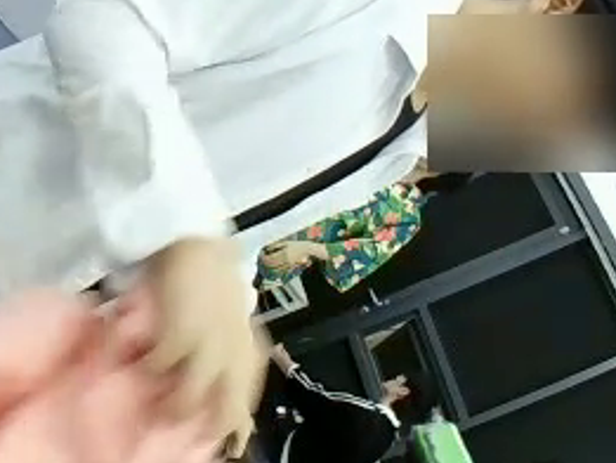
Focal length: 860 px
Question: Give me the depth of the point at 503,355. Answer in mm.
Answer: 4807 millimetres

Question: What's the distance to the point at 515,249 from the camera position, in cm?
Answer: 501.3 centimetres

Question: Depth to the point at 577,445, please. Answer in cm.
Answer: 442.8 centimetres

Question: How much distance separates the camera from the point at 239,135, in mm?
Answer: 870 millimetres

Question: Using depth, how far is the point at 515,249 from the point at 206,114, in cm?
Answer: 437.8 centimetres

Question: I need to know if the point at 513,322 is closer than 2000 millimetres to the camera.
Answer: nope

